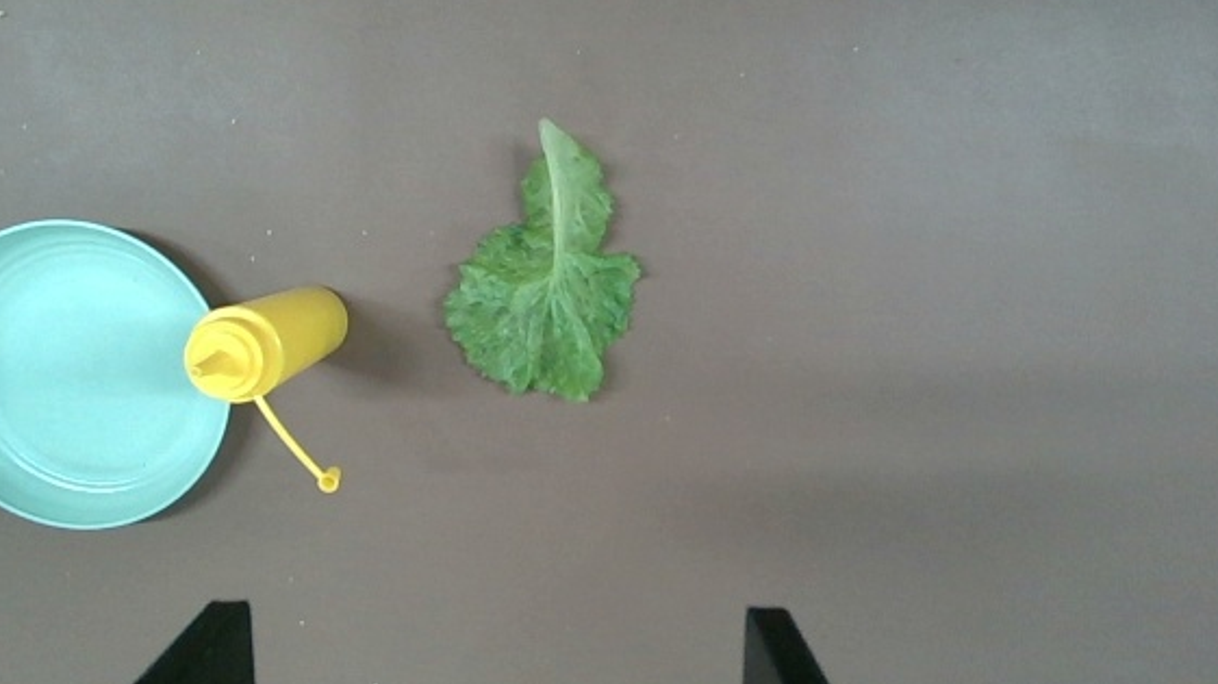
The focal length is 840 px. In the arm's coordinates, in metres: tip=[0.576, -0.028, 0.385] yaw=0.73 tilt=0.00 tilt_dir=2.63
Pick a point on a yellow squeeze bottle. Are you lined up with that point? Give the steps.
Yellow squeeze bottle: pixel (244, 348)
Spot straight below the gripper: (539, 348)
Error right in the picture ≈ -0.135 m
Error up in the picture ≈ 0.023 m
Picture right, in the arm's axes = (cos(yaw), sin(yaw)) = (cos(0.73), sin(0.73)) = (0.745, 0.667)
Picture up, in the arm's axes = (-sin(yaw), cos(yaw)) = (-0.667, 0.745)
Move = error right · picture right + error up · picture up = -0.135 · (0.745, 0.667) + 0.023 · (-0.667, 0.745) = (-0.116, -0.073) m
New position = tip + move = (0.576, -0.028) + (-0.116, -0.073) = (0.460, -0.101) m
Distance to move = √((-0.116)² + (-0.073)²) = 0.137 m
Lined up (within 0.02 m)? 0.137 ≥ 0.02, so no
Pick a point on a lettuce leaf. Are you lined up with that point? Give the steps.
Lettuce leaf: pixel (539, 305)
Spot straight below the gripper: (539, 348)
Error right in the picture ≈ 0.001 m
Error up in the picture ≈ 0.029 m
Picture right, in the arm's axes = (cos(yaw), sin(yaw)) = (cos(0.73), sin(0.73)) = (0.745, 0.667)
Picture up, in the arm's axes = (-sin(yaw), cos(yaw)) = (-0.667, 0.745)
Move = error right · picture right + error up · picture up = 0.001 · (0.745, 0.667) + 0.029 · (-0.667, 0.745) = (-0.019, 0.022) m
New position = tip + move = (0.576, -0.028) + (-0.019, 0.022) = (0.557, -0.006) m
Distance to move = √((-0.019)² + 0.022²) = 0.029 m
Lined up (within 0.02 m)? 0.029 ≥ 0.02, so no
